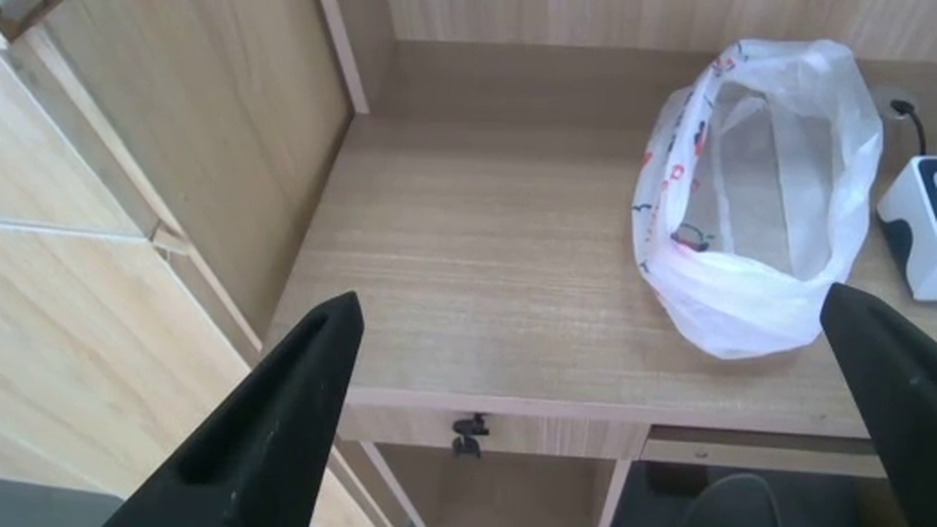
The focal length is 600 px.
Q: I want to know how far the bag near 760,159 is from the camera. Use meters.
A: I'd say 0.601 meters.
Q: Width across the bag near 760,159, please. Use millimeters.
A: About 193 millimeters, judging by the image.
